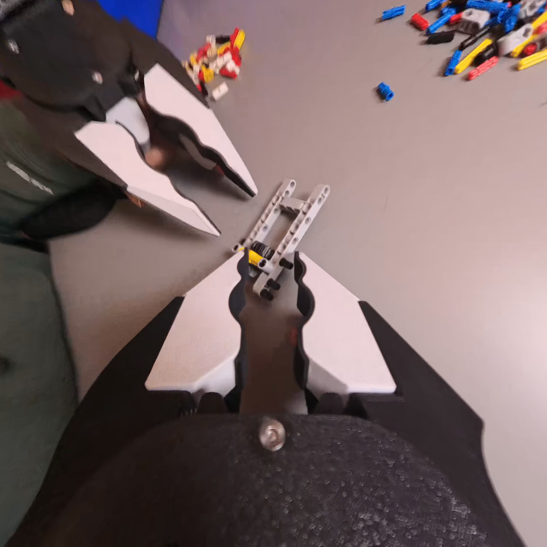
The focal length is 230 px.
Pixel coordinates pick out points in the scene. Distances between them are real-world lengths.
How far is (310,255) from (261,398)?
0.344 feet

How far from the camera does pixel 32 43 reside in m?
0.132

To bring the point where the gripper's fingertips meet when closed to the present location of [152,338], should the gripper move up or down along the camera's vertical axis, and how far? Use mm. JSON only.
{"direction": "down", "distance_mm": 36}

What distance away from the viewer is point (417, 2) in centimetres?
17.6

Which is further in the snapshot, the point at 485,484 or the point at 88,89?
the point at 88,89

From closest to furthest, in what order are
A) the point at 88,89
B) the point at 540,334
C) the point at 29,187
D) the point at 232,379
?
the point at 232,379 → the point at 540,334 → the point at 88,89 → the point at 29,187

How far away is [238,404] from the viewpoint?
0.527 feet

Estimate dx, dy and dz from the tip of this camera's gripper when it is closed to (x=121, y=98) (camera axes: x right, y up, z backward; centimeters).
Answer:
(-10.5, 10.6, -0.6)

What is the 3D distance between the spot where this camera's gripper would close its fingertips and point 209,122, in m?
0.102

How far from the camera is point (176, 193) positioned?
155 millimetres

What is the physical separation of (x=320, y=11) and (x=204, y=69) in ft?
0.414

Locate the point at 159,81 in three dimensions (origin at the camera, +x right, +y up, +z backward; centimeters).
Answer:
(-7.6, 12.8, -15.2)

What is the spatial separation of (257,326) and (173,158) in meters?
0.206

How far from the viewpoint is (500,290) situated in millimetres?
121

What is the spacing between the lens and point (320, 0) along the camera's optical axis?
0.713 ft

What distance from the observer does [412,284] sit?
0.137 m

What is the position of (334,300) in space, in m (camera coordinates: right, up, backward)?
(0.025, -0.011, -0.093)

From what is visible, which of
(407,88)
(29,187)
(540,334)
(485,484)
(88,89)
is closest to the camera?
(485,484)

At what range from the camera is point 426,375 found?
65 mm

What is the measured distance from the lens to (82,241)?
11.00 inches

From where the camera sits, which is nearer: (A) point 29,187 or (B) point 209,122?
(B) point 209,122

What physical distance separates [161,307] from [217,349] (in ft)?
0.521

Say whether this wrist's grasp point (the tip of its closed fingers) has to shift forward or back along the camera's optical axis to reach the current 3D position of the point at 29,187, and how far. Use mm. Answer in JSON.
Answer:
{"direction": "forward", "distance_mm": 108}

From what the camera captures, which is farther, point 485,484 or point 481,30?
point 481,30

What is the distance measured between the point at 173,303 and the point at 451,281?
0.480ft

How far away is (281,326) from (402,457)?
0.385ft

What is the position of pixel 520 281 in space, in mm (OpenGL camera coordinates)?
(128, -4, -119)
